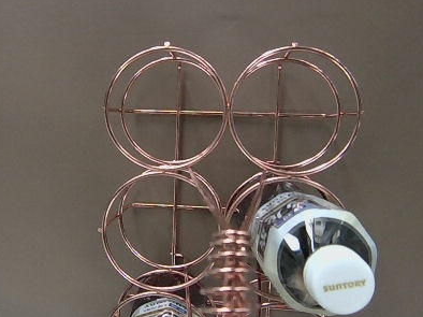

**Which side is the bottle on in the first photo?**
right

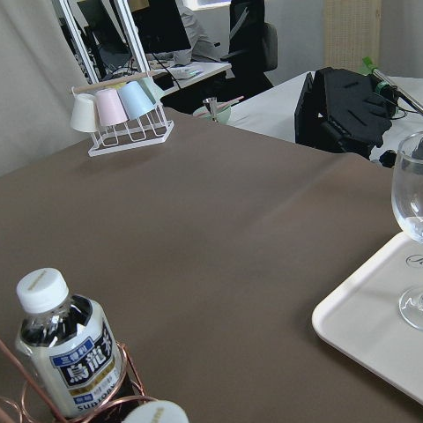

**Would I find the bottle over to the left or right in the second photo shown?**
left

